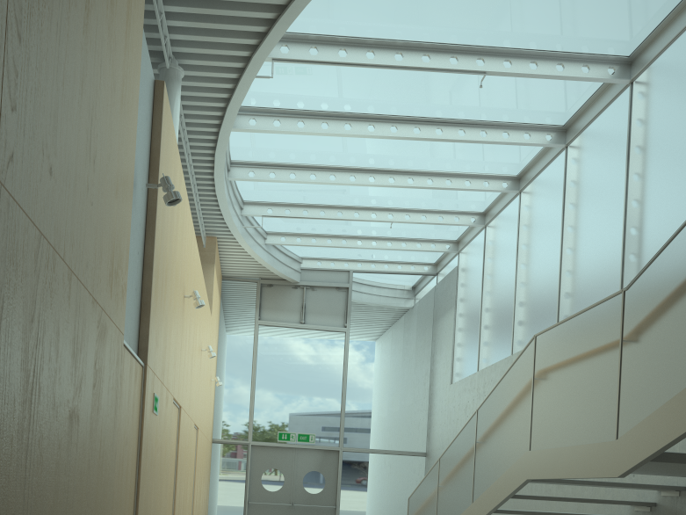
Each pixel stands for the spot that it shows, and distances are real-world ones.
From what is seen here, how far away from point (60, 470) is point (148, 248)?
2877 millimetres

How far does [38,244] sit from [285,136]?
8.50 meters

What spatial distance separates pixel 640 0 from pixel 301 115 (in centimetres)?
410

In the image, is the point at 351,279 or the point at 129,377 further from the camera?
the point at 351,279

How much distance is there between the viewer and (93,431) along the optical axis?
356 centimetres

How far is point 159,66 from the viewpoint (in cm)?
801

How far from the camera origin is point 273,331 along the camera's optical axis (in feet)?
54.0

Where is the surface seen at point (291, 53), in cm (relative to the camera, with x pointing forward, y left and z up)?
(869, 53, 202)

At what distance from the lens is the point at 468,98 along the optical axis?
32.9 ft

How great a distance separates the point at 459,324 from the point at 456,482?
684cm

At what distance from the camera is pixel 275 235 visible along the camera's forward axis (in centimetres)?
1527

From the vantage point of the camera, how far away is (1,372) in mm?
2254

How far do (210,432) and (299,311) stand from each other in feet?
11.5

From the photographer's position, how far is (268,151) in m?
11.5

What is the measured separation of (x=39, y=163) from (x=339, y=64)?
6313 mm

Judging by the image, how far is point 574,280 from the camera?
976 centimetres

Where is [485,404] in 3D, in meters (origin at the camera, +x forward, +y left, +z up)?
(7.60, -1.47, -1.47)

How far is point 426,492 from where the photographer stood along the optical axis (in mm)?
9521

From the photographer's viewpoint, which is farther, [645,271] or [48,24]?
[645,271]

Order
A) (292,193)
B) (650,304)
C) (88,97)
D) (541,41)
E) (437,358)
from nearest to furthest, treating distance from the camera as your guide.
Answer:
(88,97), (650,304), (541,41), (292,193), (437,358)

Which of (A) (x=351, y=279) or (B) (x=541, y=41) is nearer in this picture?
(B) (x=541, y=41)

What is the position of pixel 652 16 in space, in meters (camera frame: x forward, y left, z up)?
(8.40, -3.09, 2.30)

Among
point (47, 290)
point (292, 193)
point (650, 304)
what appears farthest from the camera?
point (292, 193)
